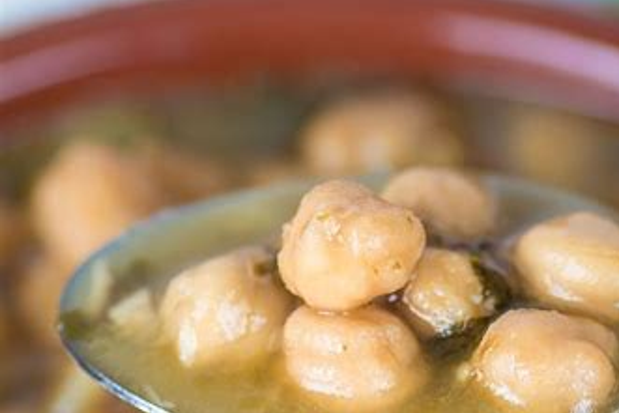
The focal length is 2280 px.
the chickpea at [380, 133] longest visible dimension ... 1.7 cm.
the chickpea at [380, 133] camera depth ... 25.0 cm.
